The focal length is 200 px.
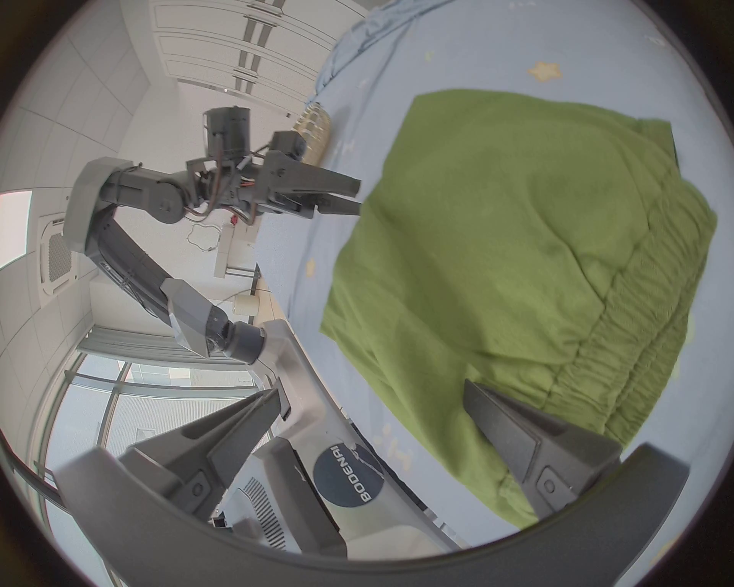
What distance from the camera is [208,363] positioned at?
7.550ft

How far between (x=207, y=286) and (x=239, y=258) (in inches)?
28.53

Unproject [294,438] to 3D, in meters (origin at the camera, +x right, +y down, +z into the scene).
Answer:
(-0.089, 0.177, 0.202)

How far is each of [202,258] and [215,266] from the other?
1.019ft

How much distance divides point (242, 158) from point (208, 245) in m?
3.433

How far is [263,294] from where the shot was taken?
305.7cm

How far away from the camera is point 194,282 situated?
258.6cm

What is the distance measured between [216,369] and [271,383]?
2.944 m

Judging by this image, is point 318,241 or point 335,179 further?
point 318,241

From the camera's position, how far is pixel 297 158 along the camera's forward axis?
19.1cm

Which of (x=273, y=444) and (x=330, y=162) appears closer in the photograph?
(x=273, y=444)

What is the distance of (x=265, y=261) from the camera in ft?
2.270

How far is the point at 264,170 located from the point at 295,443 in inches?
11.48

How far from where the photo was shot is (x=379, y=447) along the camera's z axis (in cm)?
17.5

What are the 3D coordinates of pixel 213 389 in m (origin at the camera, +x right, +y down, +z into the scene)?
(-2.067, 1.296, 2.107)

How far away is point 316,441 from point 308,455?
0.82 inches

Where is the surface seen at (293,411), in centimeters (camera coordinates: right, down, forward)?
(-11.8, 18.8, 27.9)

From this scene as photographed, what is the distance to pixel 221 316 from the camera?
0.331m

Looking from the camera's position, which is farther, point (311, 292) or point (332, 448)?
point (311, 292)

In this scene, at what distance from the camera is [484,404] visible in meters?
0.074

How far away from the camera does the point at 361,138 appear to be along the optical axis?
0.956 ft

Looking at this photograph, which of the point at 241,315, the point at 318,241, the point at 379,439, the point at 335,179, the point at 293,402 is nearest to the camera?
the point at 335,179

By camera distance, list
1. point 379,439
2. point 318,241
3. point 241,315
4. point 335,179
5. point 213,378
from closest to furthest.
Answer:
point 335,179, point 379,439, point 318,241, point 213,378, point 241,315
